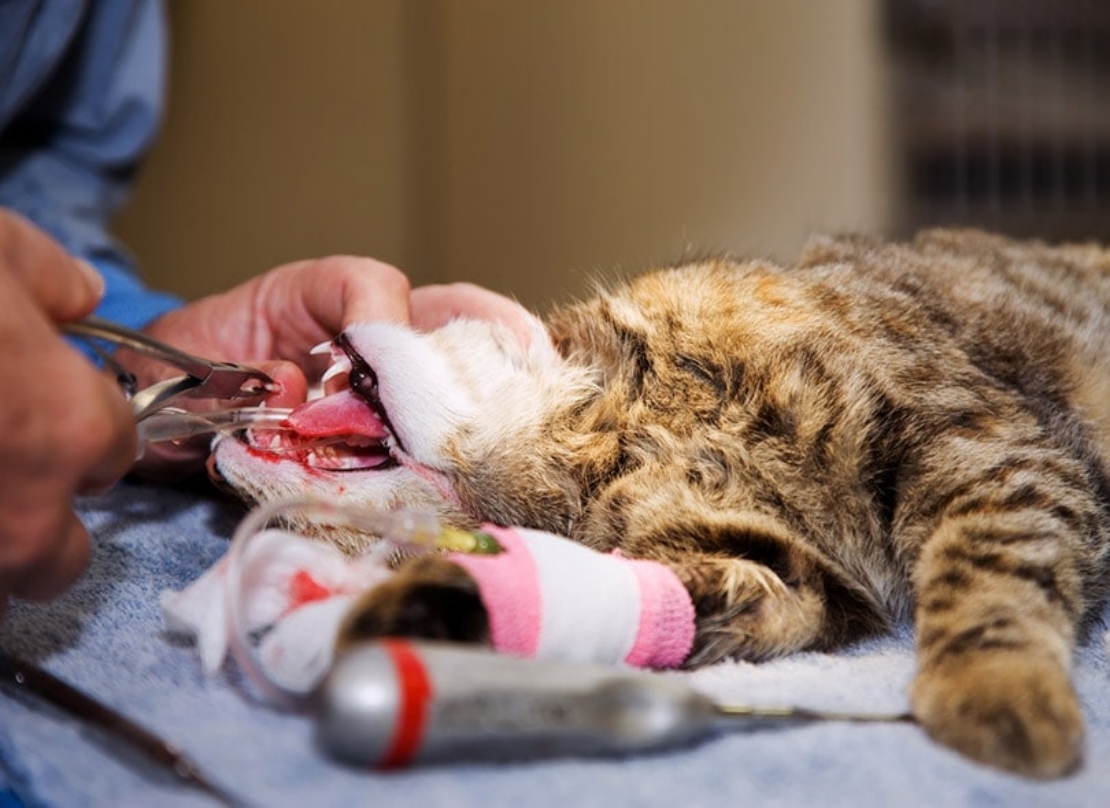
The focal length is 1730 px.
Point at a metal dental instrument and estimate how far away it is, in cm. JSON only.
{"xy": [514, 710], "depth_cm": 37.0}
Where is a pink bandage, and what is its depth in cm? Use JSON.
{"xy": [581, 603], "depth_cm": 42.7}
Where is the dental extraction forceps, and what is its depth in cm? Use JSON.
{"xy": [181, 388], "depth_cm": 47.4}
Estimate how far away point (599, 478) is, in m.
0.526
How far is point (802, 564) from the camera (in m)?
0.506
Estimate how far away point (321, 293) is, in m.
0.576
